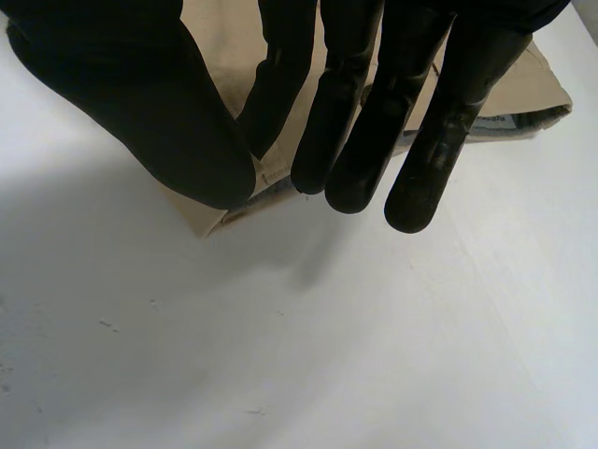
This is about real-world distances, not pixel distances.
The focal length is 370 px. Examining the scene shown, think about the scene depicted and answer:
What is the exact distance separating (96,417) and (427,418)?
152 millimetres

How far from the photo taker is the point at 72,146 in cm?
15.6

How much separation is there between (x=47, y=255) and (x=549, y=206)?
0.35 m

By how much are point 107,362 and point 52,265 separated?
43mm

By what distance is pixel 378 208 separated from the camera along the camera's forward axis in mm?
212

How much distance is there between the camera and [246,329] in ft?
0.53

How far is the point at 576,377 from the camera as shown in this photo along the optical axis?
24.9 centimetres

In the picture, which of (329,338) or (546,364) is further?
(546,364)

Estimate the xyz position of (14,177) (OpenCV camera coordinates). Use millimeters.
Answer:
(-112, -18, 145)

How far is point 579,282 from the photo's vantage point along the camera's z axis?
287 mm

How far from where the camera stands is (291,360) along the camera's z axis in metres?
0.16

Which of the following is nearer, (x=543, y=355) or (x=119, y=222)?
(x=119, y=222)

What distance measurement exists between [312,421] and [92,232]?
0.12 m

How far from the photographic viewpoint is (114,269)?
148 millimetres

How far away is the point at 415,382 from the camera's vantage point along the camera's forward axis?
188 mm

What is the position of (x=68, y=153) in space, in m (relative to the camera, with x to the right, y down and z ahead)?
(-0.096, -0.029, 0.154)

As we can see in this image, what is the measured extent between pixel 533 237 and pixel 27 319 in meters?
0.31

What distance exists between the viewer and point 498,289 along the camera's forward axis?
0.777 ft

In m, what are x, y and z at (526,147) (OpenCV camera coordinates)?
(0.199, -0.064, 0.315)

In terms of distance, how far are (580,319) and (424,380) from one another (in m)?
0.17

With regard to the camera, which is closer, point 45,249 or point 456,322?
point 45,249
